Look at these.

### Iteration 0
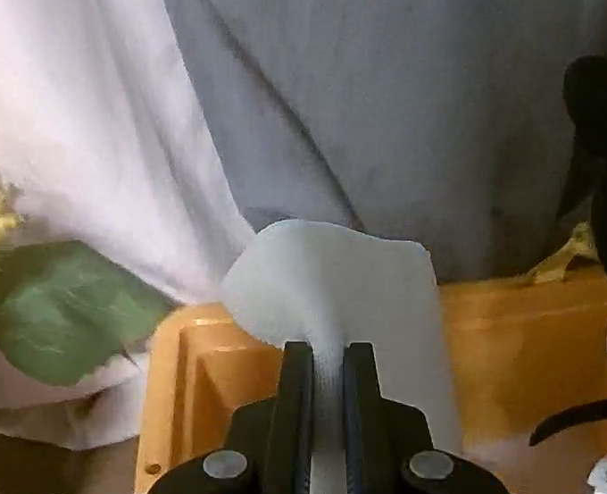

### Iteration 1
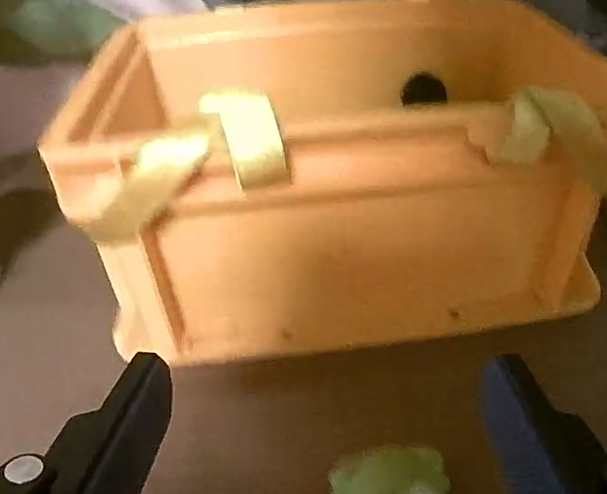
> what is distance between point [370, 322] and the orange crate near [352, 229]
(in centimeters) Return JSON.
{"estimate_cm": 6.5}
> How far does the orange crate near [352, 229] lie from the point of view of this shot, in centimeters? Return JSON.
{"estimate_cm": 25.4}
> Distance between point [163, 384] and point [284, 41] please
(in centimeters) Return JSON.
{"estimate_cm": 29.6}
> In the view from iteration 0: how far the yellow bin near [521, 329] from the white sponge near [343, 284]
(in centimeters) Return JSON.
{"estimate_cm": 18.7}
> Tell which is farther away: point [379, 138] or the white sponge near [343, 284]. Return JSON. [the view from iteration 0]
{"estimate": "point [379, 138]"}
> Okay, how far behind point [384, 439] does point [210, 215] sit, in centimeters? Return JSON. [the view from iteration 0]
{"estimate_cm": 22.4}
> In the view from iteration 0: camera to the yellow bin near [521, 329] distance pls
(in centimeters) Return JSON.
{"estimate_cm": 28.0}
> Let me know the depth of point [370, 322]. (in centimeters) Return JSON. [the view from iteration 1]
{"estimate_cm": 29.4}
